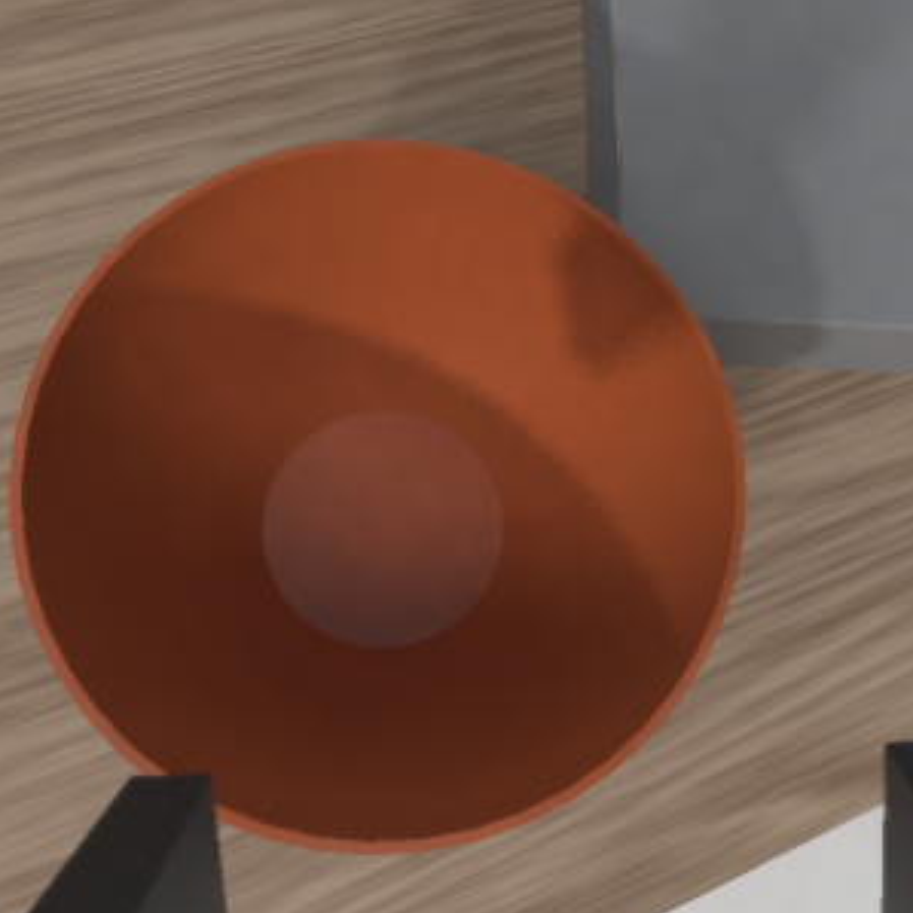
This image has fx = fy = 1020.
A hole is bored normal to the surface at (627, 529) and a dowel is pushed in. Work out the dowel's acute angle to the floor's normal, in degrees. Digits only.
62
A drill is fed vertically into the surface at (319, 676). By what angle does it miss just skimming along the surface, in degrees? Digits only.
37
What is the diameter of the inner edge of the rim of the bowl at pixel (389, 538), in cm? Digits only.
9.8
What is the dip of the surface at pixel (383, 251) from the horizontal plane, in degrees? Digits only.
64
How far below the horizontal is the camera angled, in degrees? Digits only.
75
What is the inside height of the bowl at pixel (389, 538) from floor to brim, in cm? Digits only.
5.3
